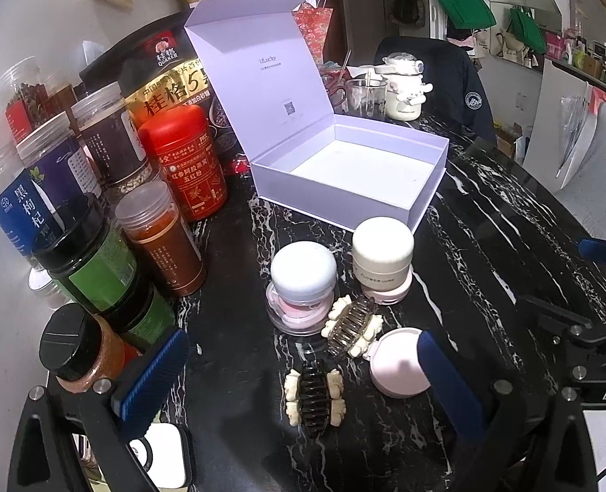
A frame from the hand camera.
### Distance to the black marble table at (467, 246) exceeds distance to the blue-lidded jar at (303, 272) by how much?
0.095 m.

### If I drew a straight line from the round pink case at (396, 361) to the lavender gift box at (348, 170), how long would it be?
0.315 m.

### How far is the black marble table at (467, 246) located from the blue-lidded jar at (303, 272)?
0.222 m.

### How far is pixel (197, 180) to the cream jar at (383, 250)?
0.256 m.

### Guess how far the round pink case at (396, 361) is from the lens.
0.195 m.

